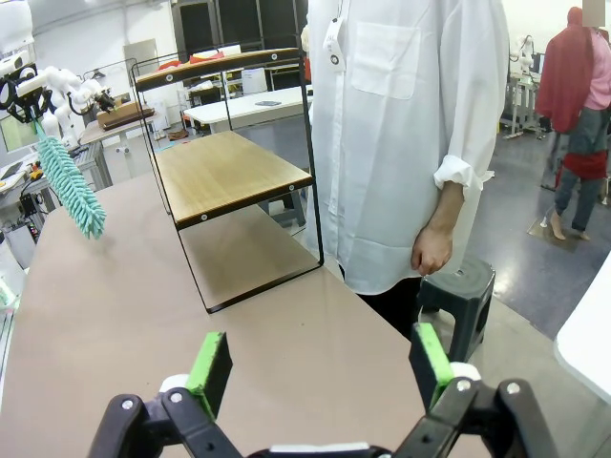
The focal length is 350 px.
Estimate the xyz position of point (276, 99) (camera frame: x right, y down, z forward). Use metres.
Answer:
(-0.191, -0.896, 2.078)

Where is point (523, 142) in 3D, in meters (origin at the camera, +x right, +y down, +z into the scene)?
(2.606, -1.155, 3.426)

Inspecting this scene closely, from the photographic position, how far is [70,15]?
12.895ft

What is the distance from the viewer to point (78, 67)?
14.670 ft

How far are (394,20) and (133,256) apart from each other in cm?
67.4

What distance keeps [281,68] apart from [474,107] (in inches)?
248.10

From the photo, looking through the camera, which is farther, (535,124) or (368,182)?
(535,124)

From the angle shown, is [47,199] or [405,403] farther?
[47,199]

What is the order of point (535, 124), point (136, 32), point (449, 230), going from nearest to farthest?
point (449, 230), point (535, 124), point (136, 32)

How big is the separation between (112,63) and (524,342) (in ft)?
22.00

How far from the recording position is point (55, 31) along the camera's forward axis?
12.832ft

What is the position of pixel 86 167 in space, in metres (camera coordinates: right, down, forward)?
(-1.475, -0.481, 1.943)

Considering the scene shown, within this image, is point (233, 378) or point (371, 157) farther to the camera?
point (371, 157)

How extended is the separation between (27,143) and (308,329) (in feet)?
10.12

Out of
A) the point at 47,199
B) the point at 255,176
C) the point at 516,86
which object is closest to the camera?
the point at 255,176

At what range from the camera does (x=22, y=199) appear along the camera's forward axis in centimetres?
174.6

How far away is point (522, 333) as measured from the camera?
4.212 ft

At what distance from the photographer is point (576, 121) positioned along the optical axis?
147.7 cm

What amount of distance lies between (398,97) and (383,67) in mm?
60

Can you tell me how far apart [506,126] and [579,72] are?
2773mm

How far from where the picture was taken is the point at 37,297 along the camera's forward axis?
0.56m

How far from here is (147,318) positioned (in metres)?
0.50

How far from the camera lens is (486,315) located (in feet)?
4.09
